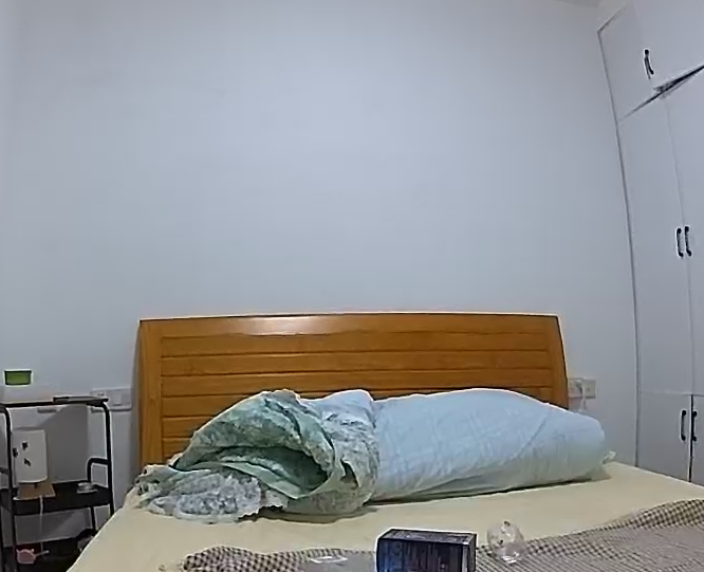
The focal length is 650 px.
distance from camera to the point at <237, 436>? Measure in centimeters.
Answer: 160.9 cm.
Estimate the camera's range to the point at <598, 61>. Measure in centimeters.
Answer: 307.8 cm.
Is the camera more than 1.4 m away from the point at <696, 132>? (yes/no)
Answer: Yes.
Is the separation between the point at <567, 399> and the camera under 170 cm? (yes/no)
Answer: No.
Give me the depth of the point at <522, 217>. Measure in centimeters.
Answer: 283.6 cm.
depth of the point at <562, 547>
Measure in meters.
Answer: 1.186 m.
